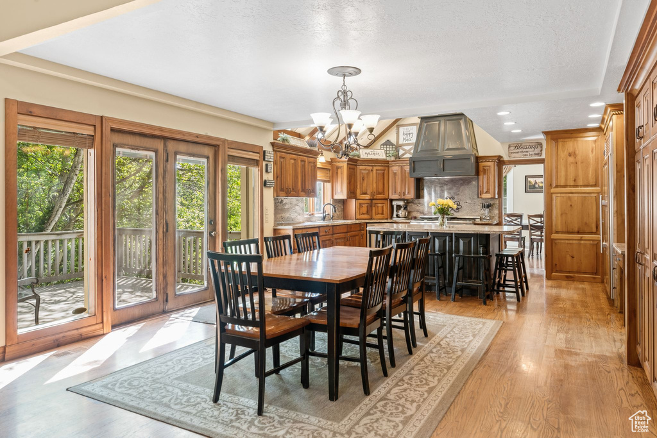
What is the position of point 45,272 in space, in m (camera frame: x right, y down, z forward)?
(-2.43, 0.46, 3.64)

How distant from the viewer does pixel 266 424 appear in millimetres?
2332

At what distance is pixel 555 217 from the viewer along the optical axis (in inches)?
261

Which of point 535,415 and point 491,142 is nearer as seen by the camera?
point 535,415

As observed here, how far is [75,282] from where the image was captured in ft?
12.7

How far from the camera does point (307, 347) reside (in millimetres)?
2852

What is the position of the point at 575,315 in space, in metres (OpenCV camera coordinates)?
(2.67, 1.05, 4.59)

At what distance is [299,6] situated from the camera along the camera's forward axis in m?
2.49

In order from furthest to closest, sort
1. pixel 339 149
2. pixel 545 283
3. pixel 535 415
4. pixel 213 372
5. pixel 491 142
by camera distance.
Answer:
pixel 491 142, pixel 545 283, pixel 339 149, pixel 213 372, pixel 535 415

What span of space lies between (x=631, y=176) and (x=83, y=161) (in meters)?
4.48

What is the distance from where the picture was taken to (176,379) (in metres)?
2.93

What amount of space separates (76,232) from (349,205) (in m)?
6.24

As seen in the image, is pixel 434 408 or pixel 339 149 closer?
pixel 434 408

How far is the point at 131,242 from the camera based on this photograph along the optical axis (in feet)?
14.3

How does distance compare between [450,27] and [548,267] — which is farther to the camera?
[548,267]

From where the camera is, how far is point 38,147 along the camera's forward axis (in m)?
3.55

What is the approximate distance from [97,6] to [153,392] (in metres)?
2.27

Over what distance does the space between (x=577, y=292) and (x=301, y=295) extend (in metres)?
4.20

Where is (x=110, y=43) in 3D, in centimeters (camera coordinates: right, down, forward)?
(-159, -128, 309)

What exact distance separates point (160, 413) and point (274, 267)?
46.5 inches

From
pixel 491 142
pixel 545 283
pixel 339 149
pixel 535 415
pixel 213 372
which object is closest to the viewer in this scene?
pixel 535 415

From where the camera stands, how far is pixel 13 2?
244 cm

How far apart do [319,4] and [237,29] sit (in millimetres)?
680
